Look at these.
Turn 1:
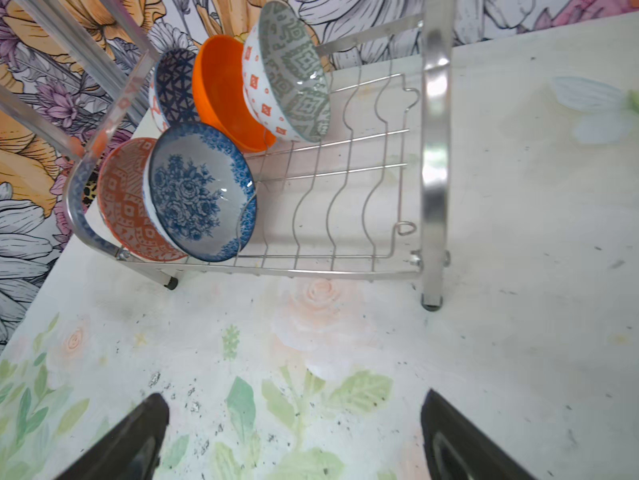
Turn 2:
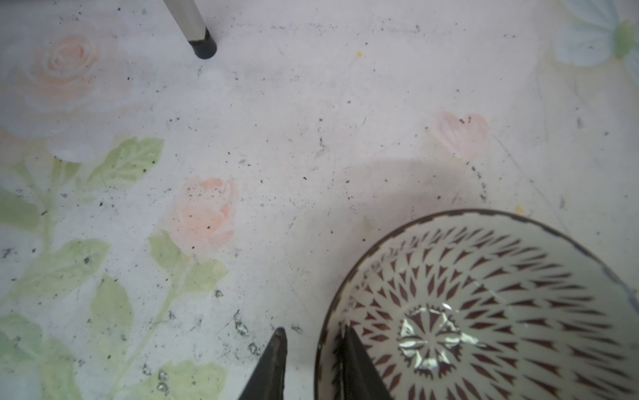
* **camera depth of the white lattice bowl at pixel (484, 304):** 111 mm
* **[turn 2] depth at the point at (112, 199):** 145 mm
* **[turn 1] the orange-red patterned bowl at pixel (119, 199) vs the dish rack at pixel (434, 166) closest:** the dish rack
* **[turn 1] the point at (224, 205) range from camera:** 293 mm
